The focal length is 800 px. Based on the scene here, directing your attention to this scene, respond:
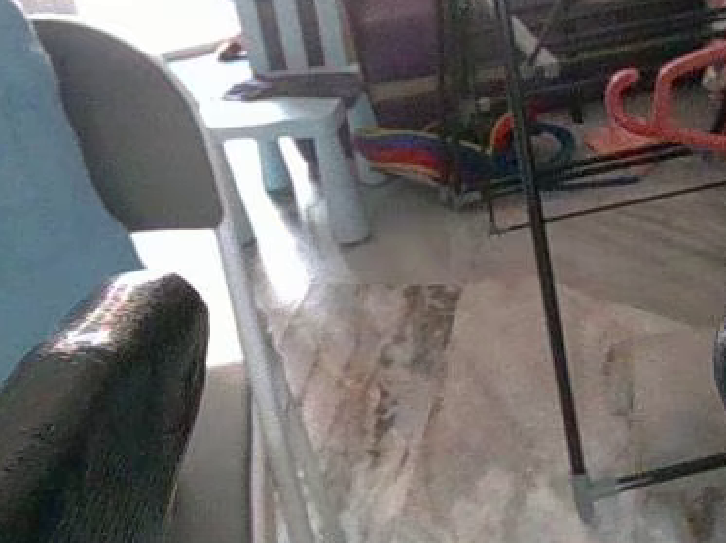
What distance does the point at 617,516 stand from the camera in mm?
993

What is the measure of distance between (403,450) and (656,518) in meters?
0.362

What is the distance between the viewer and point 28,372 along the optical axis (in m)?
0.075

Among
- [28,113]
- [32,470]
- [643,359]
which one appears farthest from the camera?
[643,359]

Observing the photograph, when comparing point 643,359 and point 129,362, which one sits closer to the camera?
point 129,362

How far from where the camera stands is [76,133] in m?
0.654

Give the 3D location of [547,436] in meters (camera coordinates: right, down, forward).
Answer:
(0.267, 0.237, 1.121)

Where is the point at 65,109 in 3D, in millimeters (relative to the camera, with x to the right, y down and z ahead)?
(-237, -130, 653)

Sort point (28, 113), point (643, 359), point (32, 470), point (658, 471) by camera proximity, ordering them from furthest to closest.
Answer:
point (643, 359)
point (658, 471)
point (28, 113)
point (32, 470)

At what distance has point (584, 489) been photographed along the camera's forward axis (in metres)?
0.982

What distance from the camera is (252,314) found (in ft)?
2.177

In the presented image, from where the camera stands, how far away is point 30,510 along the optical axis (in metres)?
0.063

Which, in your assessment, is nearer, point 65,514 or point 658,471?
point 65,514

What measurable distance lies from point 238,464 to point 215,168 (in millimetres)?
241

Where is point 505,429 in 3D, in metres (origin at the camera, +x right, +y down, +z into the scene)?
(0.209, 0.230, 1.147)

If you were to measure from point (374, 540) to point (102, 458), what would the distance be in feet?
3.374

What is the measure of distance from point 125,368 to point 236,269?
1.927ft

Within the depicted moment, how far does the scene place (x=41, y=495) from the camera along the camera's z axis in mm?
64

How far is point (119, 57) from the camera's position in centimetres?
63.9

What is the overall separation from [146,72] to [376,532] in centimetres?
67.7

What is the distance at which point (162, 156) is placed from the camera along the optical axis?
2.106ft
